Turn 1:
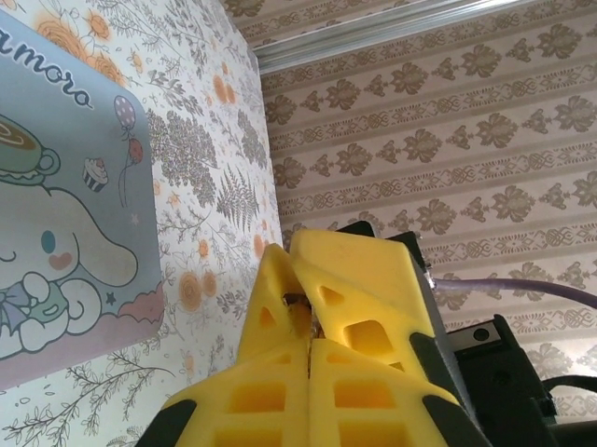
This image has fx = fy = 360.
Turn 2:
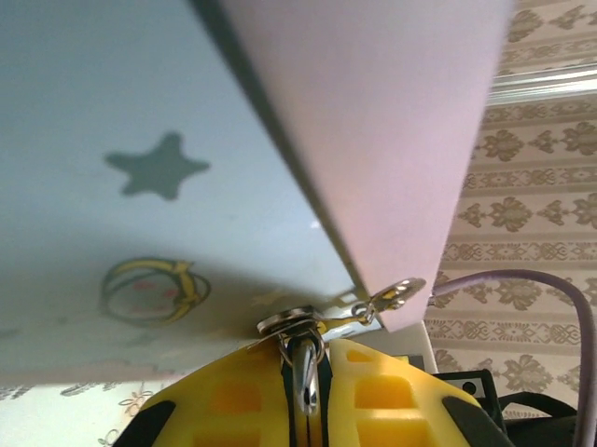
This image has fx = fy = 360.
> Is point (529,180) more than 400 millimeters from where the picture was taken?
Yes
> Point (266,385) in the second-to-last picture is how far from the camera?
Approximately 71 millimeters
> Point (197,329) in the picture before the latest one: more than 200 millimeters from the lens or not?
Yes
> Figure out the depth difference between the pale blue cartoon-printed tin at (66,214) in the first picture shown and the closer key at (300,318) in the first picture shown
Approximately 39 millimeters
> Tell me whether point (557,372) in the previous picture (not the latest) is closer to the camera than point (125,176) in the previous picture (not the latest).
No
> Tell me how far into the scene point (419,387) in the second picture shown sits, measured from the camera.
Approximately 66 millimeters
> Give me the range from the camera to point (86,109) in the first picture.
Approximately 158 millimeters
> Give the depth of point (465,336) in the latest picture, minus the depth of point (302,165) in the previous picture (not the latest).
-117 millimeters
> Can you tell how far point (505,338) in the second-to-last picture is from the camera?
Approximately 144 millimeters
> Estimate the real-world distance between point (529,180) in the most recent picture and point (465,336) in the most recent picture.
Approximately 317 millimeters
